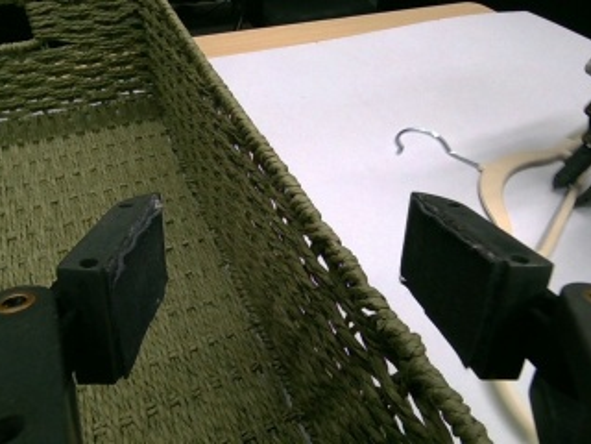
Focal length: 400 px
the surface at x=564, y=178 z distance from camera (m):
0.361
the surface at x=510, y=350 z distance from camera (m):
0.081
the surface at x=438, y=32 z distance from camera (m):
0.582
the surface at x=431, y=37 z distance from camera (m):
0.563
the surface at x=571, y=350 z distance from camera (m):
0.065
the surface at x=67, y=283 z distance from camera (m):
0.069
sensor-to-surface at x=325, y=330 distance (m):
0.156
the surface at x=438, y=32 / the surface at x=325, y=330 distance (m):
0.559
